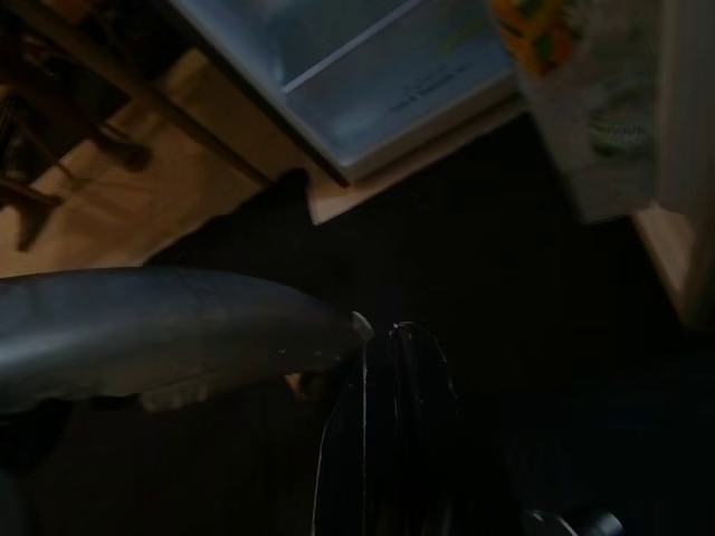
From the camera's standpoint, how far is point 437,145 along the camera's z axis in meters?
0.91

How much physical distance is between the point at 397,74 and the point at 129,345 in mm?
708

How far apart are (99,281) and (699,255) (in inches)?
19.33

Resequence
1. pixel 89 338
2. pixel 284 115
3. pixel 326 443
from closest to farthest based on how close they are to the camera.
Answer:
pixel 326 443, pixel 89 338, pixel 284 115

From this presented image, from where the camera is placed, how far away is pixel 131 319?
0.28 meters

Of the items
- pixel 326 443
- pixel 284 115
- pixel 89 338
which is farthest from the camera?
pixel 284 115

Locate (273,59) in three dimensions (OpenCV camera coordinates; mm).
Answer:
(-158, -373, 814)

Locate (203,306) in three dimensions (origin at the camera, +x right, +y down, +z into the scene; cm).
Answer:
(-11.2, 3.1, 32.1)

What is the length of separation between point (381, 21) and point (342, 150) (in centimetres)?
26.5

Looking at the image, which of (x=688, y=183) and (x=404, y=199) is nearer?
(x=688, y=183)

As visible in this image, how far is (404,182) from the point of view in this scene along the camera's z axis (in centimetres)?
91.7

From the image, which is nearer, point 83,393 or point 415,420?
point 415,420

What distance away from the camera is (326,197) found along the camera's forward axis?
39.89 inches

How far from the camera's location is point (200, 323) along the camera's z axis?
1.037ft

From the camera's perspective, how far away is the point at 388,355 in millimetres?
89

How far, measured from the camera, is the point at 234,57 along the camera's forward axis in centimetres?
70.9

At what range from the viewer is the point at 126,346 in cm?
28.4

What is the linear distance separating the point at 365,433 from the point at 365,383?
0.038 feet

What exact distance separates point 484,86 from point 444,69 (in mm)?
81

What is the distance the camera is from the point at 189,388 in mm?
335

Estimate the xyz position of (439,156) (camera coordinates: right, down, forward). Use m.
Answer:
(0.161, -0.214, 0.897)

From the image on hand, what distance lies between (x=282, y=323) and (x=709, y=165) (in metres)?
0.33

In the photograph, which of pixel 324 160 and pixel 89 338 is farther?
pixel 324 160
